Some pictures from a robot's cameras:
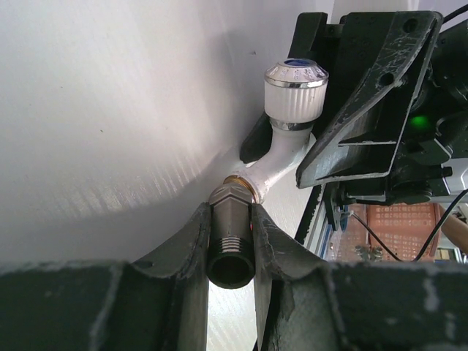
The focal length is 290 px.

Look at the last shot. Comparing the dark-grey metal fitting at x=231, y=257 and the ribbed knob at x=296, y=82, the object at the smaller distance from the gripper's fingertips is the dark-grey metal fitting.
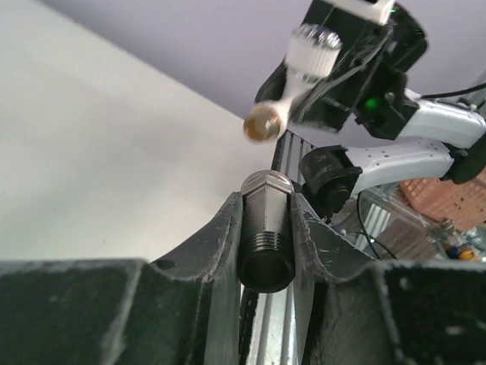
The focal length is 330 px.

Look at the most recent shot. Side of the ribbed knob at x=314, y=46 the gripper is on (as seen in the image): left
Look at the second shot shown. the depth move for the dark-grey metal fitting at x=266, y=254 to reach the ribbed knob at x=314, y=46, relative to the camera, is farther
